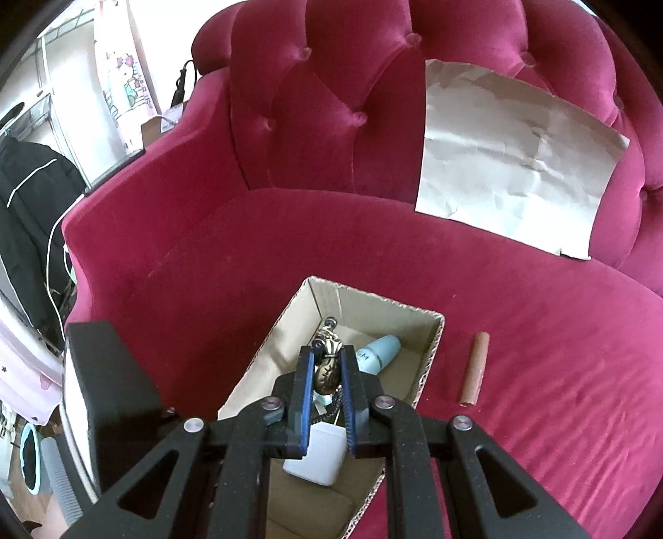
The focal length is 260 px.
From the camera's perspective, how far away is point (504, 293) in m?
0.245

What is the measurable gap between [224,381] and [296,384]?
0.193 metres

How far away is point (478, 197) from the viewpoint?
1.009 ft

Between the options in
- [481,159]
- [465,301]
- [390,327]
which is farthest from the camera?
[481,159]

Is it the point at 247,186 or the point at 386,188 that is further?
the point at 247,186

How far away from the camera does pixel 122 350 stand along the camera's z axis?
0.078 metres

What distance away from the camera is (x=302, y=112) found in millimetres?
368

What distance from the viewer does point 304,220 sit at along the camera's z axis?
0.389 meters

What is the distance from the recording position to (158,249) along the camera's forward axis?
15.53 inches

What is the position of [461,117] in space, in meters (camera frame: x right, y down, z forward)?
(0.175, -0.224, 0.245)

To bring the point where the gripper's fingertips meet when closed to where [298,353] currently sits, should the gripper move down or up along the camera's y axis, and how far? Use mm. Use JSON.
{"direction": "down", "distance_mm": 25}

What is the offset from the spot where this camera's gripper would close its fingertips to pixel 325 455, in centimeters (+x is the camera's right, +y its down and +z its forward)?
(-0.3, 8.9, 3.2)

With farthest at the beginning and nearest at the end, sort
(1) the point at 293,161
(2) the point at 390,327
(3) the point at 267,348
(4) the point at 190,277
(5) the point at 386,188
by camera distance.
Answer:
(1) the point at 293,161
(5) the point at 386,188
(4) the point at 190,277
(2) the point at 390,327
(3) the point at 267,348

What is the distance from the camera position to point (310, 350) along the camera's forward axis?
11.1cm

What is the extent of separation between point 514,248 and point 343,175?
0.998 ft

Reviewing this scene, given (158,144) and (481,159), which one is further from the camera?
(158,144)

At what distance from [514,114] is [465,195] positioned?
0.148 meters

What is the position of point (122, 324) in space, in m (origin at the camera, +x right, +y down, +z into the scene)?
(-0.342, 0.061, 0.319)

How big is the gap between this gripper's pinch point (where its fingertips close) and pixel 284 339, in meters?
0.086

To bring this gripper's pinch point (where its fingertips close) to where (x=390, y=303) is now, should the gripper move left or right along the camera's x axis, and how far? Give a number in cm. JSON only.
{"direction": "right", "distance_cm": 4.6}

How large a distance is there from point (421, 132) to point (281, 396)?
0.375m

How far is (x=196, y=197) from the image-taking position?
43.8 cm

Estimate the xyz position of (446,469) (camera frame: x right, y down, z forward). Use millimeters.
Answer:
(35, 54, 56)

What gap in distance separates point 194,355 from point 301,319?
14.8 centimetres

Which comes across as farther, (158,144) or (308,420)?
(158,144)

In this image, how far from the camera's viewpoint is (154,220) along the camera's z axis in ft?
1.226

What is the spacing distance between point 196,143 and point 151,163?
0.103m
